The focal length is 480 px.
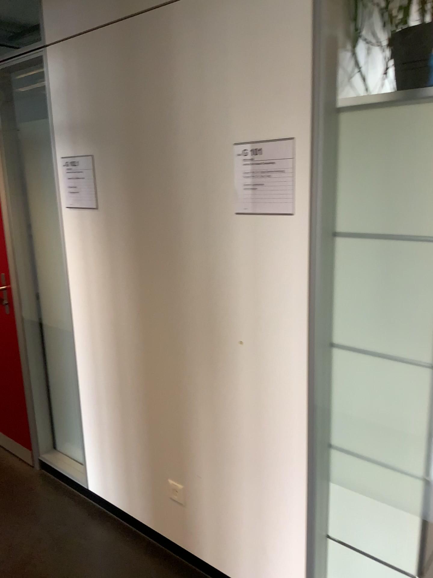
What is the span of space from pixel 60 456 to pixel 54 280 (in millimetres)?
1020

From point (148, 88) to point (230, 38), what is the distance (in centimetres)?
38

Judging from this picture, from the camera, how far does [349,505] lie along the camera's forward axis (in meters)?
1.58

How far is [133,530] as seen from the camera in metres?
2.23

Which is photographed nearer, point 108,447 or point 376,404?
point 376,404

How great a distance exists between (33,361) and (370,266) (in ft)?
6.54

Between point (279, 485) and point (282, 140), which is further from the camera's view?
point (279, 485)

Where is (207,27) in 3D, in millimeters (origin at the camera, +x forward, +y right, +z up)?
(1472, -25, 780)

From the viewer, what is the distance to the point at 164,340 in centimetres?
187

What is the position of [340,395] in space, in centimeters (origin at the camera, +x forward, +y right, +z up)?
(152, 39, -35)

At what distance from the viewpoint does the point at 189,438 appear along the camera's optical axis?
1883 mm

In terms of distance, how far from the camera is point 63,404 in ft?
8.84

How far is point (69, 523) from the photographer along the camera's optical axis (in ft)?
7.58

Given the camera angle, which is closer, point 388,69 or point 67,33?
point 388,69

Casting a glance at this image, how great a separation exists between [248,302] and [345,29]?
2.83 ft

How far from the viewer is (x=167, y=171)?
66.8 inches

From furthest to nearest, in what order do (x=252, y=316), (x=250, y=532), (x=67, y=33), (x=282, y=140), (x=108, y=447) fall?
(x=108, y=447)
(x=67, y=33)
(x=250, y=532)
(x=252, y=316)
(x=282, y=140)

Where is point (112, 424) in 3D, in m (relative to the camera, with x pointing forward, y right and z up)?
(2.22, -0.47, -0.65)

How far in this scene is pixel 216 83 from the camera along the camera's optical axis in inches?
58.5

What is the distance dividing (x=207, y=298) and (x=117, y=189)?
58cm

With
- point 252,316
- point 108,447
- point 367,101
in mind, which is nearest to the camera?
point 367,101

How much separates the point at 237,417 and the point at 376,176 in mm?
925

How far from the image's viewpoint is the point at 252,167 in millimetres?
1456
